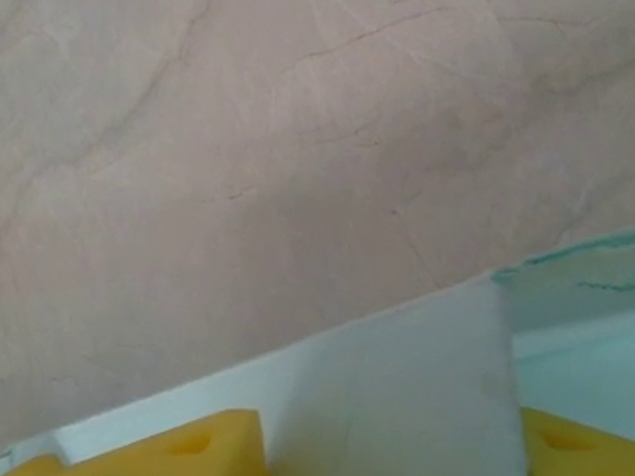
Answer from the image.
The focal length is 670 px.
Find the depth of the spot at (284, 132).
247 mm.
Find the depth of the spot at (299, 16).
239 mm.
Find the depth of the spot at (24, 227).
410 mm.
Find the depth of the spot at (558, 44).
171 mm.
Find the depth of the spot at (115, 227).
335 mm.
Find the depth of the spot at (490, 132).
187 mm.
